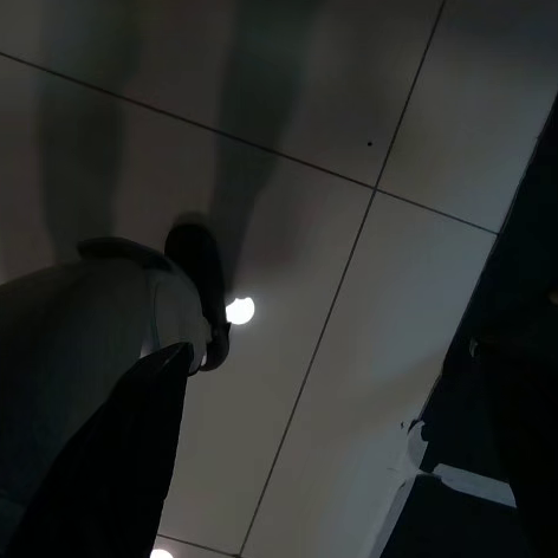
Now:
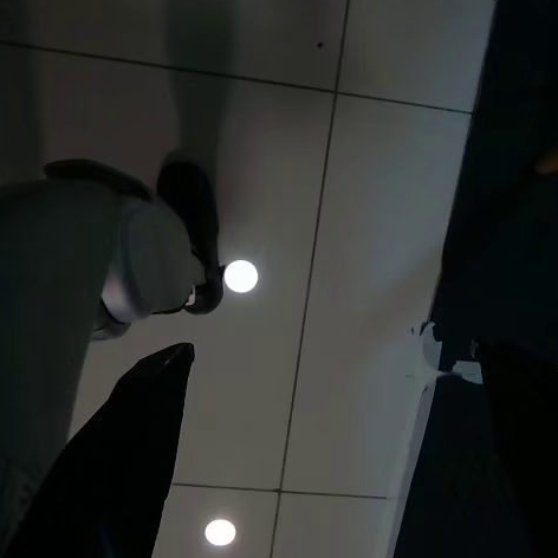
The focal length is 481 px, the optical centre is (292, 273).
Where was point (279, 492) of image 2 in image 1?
[238, 557]
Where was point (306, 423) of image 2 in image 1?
[280, 495]
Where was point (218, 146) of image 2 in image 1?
[254, 214]
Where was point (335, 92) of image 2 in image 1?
[374, 189]
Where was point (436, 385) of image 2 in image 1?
[414, 484]
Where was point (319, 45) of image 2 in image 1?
[369, 144]
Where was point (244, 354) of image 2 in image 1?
[234, 414]
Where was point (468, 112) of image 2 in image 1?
[495, 233]
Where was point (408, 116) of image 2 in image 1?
[438, 224]
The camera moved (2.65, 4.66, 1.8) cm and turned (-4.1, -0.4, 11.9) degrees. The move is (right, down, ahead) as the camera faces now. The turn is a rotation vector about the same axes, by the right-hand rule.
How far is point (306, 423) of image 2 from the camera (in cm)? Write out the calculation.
In image 1: (280, 495)
Lens distortion: small
Without the rotation = (280, 495) rotated by (4.1, 0.4, -11.9) degrees = (325, 452)
Parallax in y = 452 - 423 = 29 px
Pixels from centre = 452 - 273 = 179 px
Depth = (focal length × move down - pixels from centre × move ahead) / parallax = (481 × 4.66 - 179 × 1.8) / 29 = (2241.46 - 322.2) / 29 = 1919.26 / 29 = 66.2 cm
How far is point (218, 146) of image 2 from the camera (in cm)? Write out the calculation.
In image 1: (254, 214)
Lens distortion: small
Without the rotation = (254, 214) rotated by (4.1, 0.4, -11.9) degrees = (242, 188)
Parallax in y = 188 - 146 = 42 px
Pixels from centre = 188 - 273 = -85 px
Depth = (focal length × move down - pixels from centre × move ahead) / parallax = (481 × 4.66 - (-85) × 1.8) / 42 = (2241.46 - (-153)) / 42 = 2394.46 / 42 = 57.0 cm
